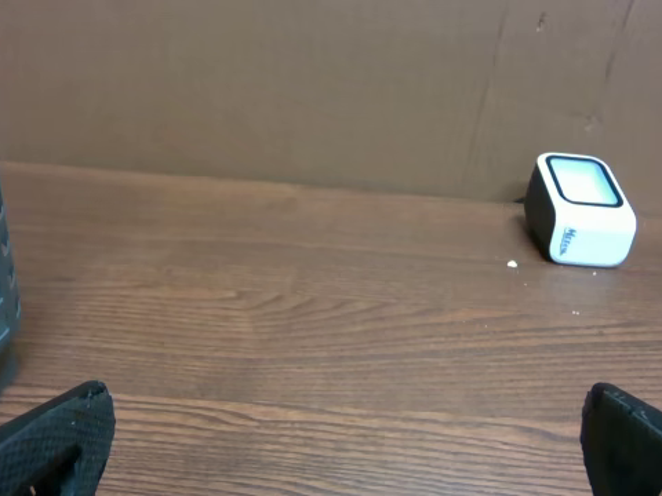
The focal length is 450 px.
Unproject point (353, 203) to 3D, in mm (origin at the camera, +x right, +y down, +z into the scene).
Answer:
(30, -58, 584)

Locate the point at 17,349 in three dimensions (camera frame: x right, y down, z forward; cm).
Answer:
(-22.6, 7.3, 32.6)

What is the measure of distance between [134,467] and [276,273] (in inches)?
8.42

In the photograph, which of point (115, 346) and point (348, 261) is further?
point (348, 261)

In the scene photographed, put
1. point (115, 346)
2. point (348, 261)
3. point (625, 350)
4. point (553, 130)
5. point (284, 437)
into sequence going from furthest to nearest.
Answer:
point (553, 130)
point (348, 261)
point (625, 350)
point (115, 346)
point (284, 437)

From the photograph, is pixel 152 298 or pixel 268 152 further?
pixel 268 152

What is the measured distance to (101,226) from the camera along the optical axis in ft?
1.596

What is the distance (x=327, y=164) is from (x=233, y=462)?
43.6 centimetres

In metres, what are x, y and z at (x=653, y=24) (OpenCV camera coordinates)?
(0.384, -0.267, 0.518)

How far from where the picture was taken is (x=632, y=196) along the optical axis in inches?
24.46

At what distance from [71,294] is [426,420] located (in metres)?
0.307

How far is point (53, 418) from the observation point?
7.7 cm

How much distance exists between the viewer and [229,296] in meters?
0.398

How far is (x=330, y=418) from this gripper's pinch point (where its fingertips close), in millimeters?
214

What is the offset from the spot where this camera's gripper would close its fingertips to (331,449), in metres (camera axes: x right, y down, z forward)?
(-0.001, 0.090, 0.179)

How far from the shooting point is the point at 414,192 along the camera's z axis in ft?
2.077

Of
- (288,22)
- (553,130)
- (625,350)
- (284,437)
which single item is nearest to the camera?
(284,437)

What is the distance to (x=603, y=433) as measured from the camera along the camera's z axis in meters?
0.079

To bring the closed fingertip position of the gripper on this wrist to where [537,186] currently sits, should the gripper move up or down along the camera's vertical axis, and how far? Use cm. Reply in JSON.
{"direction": "up", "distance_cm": 10.7}

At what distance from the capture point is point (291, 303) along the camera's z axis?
0.396 meters

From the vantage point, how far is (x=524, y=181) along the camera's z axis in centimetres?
61.9

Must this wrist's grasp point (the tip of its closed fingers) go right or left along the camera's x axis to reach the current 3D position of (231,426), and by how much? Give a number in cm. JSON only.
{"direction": "left", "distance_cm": 6.5}

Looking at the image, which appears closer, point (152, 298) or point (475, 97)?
point (152, 298)

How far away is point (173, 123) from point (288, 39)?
19.2cm

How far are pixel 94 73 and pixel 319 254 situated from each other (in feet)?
1.273

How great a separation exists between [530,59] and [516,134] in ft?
0.303

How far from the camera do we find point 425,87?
0.568 meters
